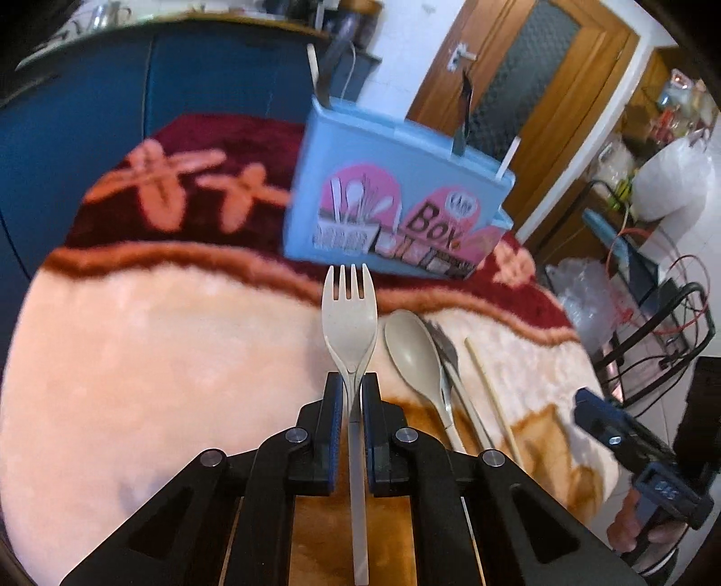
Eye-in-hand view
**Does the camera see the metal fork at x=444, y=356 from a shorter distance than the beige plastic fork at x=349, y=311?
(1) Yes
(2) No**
2

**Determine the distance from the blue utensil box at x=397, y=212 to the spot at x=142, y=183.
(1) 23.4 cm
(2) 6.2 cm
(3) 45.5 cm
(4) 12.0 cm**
1

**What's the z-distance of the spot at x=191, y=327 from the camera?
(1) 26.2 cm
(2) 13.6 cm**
2

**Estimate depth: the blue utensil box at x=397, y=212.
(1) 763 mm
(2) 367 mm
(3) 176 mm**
3

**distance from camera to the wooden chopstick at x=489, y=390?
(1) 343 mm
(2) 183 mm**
2

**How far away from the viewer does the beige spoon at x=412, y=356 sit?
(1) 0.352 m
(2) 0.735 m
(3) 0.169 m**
3

